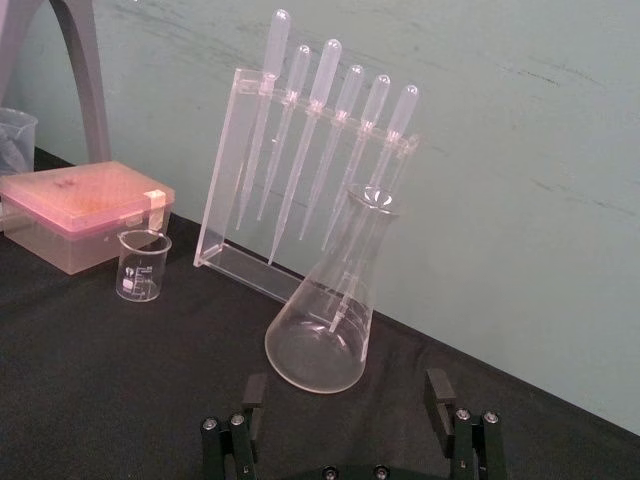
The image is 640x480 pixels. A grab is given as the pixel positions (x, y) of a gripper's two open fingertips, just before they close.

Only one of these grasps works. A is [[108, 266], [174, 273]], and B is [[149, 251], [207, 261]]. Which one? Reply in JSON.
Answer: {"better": "A", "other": "slips"}

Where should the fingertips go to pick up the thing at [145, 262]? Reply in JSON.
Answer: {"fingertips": [[101, 267], [179, 273]]}

